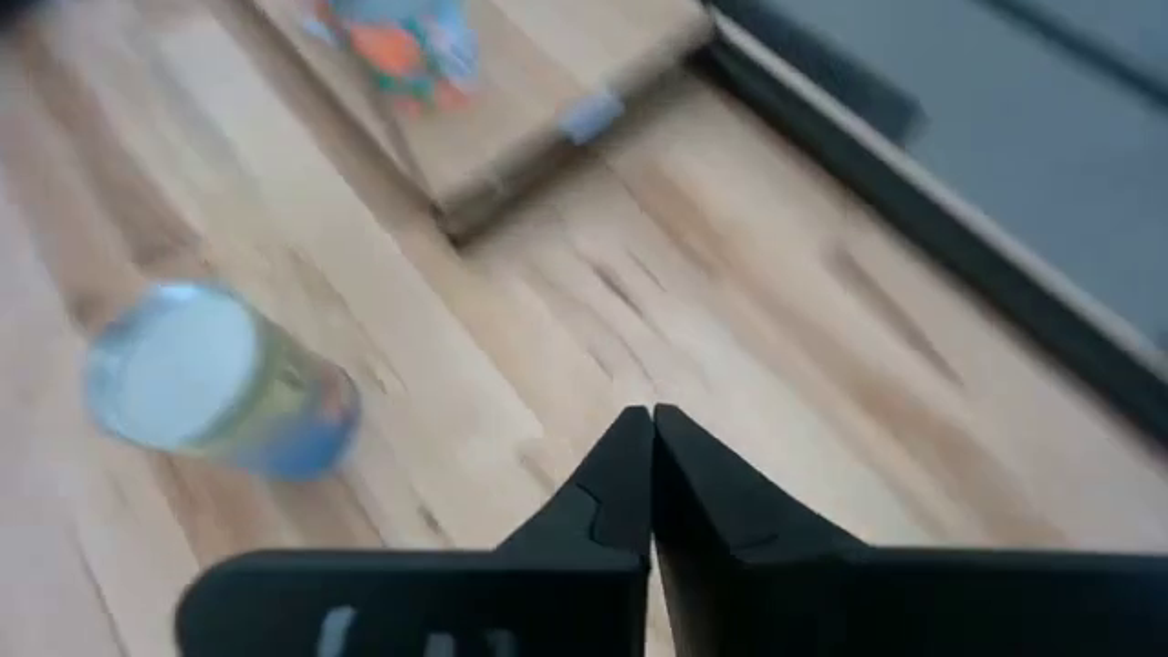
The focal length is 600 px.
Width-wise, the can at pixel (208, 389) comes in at 6.4 centimeters.
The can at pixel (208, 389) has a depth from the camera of 22.8 centimeters.
